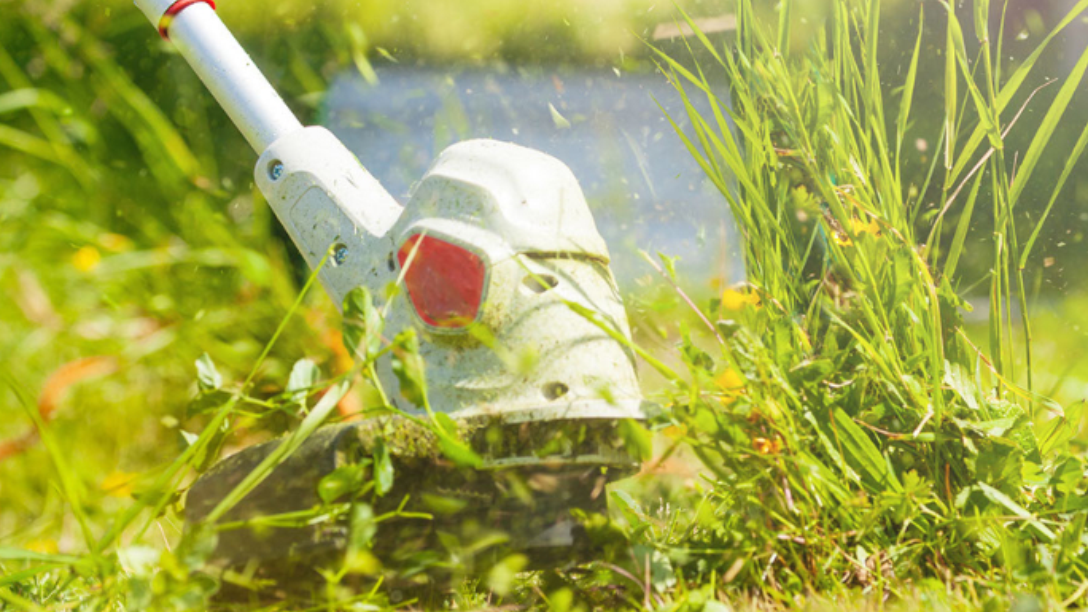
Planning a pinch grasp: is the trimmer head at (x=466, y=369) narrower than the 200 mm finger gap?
no
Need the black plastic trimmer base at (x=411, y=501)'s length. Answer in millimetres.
231 mm
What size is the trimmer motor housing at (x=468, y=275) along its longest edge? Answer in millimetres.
242 mm
